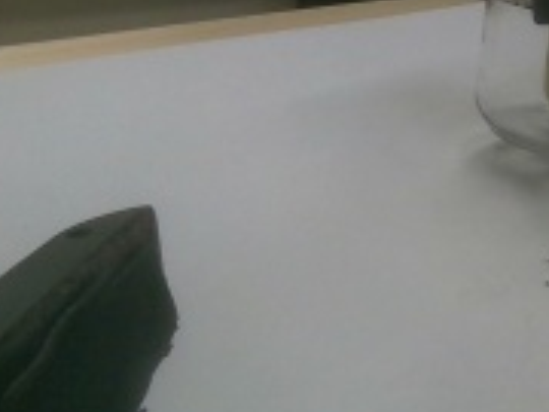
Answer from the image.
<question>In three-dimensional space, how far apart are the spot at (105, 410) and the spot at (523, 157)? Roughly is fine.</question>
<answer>30 cm</answer>
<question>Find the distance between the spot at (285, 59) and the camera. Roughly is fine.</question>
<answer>45 cm</answer>
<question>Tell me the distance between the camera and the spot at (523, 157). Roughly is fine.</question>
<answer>34 cm</answer>
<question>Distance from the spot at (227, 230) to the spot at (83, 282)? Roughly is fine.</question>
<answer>19 cm</answer>
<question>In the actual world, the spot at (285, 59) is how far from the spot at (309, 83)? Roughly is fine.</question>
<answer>5 cm</answer>
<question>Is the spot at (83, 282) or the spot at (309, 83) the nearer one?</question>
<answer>the spot at (83, 282)</answer>
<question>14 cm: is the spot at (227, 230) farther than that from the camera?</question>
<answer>yes</answer>
